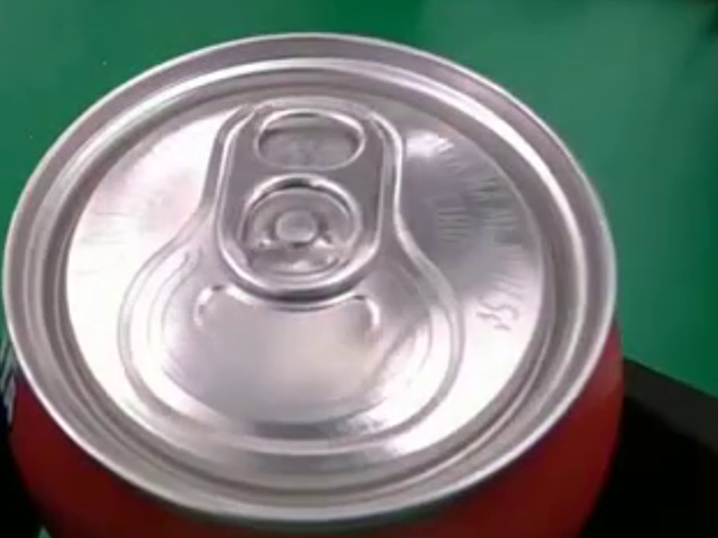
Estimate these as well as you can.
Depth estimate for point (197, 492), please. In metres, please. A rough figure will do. The camera is 0.06 metres from point (197, 492).
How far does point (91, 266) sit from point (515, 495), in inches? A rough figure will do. I'd say 2 inches.
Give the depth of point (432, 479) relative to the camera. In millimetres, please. That's 67 millimetres.
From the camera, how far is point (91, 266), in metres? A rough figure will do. It's roughly 0.07 metres from the lens.
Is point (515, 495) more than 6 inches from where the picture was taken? no
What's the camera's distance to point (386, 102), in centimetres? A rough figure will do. It's about 9 centimetres away.
